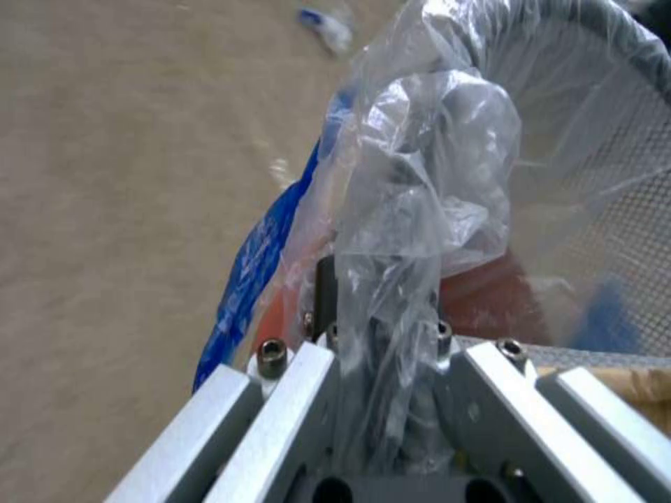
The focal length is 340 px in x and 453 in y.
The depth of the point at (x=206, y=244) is 525 mm.
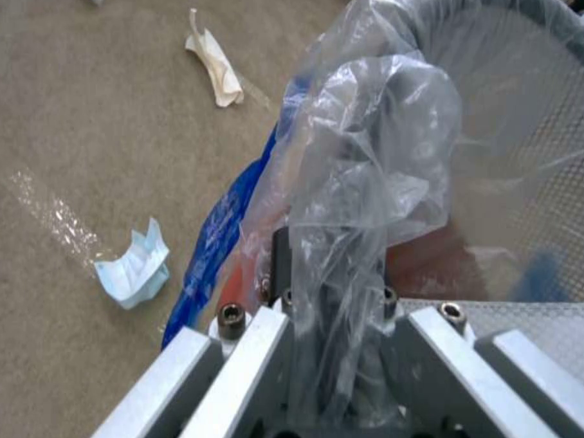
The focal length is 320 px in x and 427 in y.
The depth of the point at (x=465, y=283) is 227 mm.
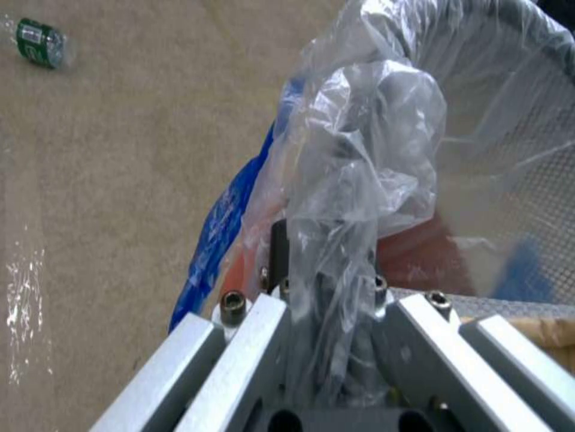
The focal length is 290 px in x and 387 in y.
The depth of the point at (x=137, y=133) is 610 mm.
